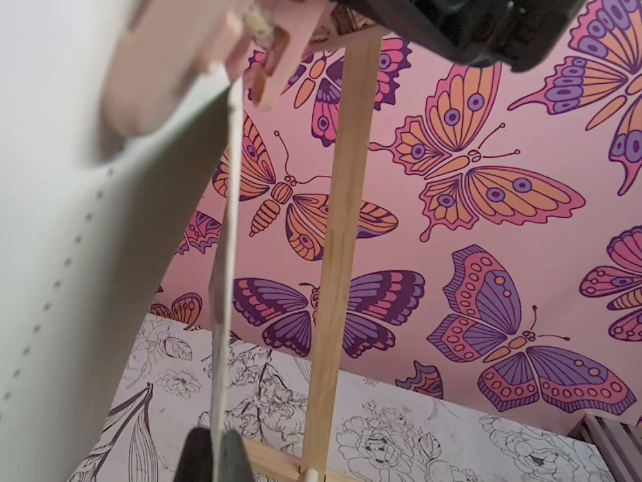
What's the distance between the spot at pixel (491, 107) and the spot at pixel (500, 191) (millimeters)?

108

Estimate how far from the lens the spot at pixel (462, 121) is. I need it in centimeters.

64.2

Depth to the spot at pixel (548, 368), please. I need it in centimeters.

73.4

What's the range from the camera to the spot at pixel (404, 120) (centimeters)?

65.2

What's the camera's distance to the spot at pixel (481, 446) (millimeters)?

642

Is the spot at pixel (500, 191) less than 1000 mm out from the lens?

yes

